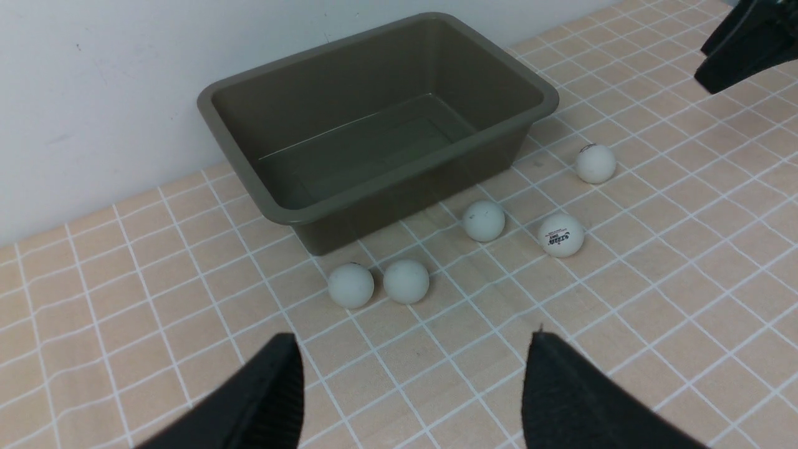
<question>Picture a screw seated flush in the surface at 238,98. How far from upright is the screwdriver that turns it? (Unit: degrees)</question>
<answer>81</answer>
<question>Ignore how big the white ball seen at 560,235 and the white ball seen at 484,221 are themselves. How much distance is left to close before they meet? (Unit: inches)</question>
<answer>1.3</answer>
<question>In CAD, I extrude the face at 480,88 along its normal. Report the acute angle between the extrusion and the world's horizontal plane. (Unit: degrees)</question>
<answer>9</answer>
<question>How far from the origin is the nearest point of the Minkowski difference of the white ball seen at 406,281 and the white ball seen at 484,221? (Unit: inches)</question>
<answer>2.6</answer>
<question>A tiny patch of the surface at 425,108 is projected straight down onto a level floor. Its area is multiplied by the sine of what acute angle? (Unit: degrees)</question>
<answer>90</answer>
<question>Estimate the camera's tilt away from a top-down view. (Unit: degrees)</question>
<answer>43</answer>
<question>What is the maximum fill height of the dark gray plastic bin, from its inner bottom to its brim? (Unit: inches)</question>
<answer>3.5</answer>
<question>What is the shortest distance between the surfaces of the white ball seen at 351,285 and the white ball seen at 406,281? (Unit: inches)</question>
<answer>0.4</answer>
